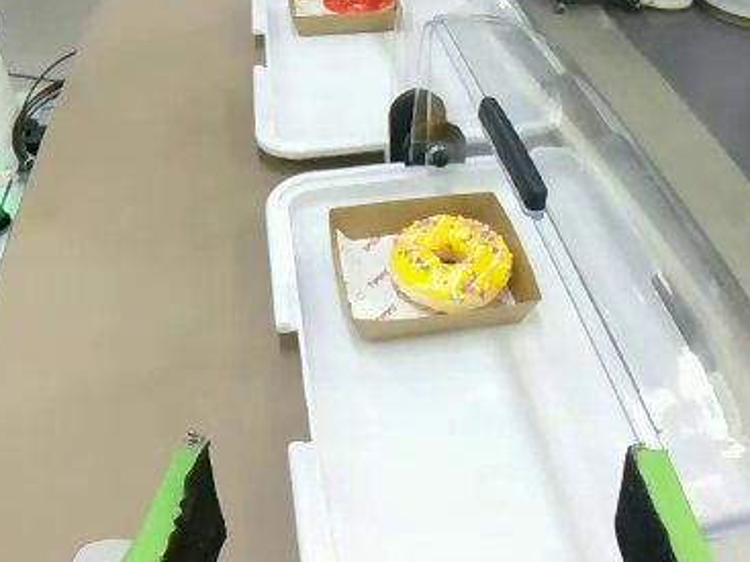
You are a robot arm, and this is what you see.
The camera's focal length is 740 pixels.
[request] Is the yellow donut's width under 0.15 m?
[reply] Yes
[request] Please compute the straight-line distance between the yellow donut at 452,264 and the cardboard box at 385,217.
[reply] Roughly 0.08 m
